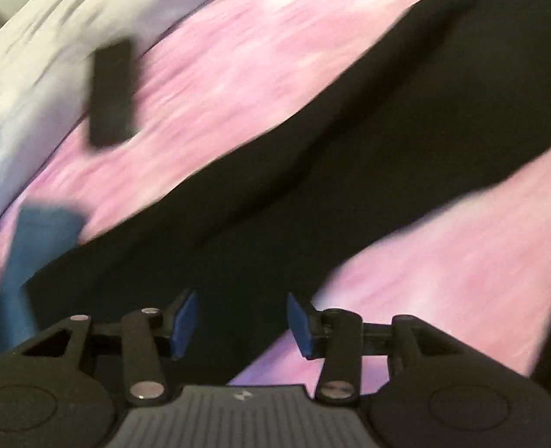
Tell me how far it is between point column 506, row 297 and point column 320, row 87. (Unit: cm) Format: JSON
=> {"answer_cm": 23.5}
Tell me how far it is between point column 361, row 126 and point column 162, row 59. (Unit: cm) Format: JSON
=> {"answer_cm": 28.5}
Tell me how far it is between point column 71, row 3 and point column 182, row 266. (Unit: cm) Format: JSON
=> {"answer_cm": 45.1}
What's the distance to point column 320, row 87 from the camera position in cm? Format: JSON
=> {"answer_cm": 28.4}
